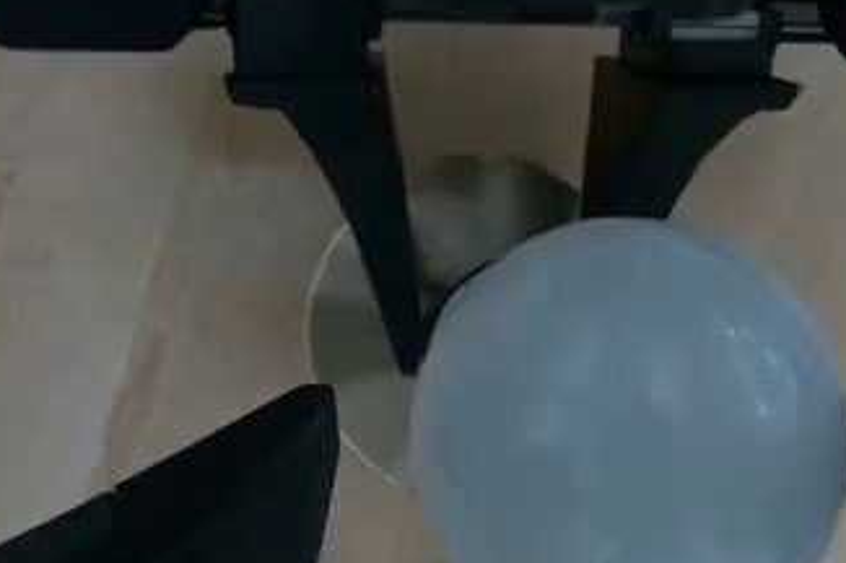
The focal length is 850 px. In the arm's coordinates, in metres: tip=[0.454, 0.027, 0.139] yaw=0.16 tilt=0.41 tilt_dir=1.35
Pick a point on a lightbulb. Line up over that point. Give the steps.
Lightbulb: at (637, 413)
Spot straight below the gripper: (592, 417)
Error right in the picture: about 0.004 m
Error up in the picture: about 0.001 m
Picture right, in the arm's axes = (cos(yaw), sin(yaw)) = (cos(0.16), sin(0.16)) = (0.987, 0.159)
Picture up, in the arm's axes = (-sin(yaw), cos(yaw)) = (-0.159, 0.987)
Move = error right * picture right + error up * picture up = 0.004 * (0.987, 0.159) + 0.001 * (-0.159, 0.987) = (0.004, 0.002) m
New position = tip + move = (0.454, 0.027) + (0.004, 0.002) = (0.458, 0.029) m
Distance to move = sqrt(0.004^2 + 0.002^2) = 0.004 m
Lined up to begin with (within 0.02 m)? 0.004 < 0.02, so yes
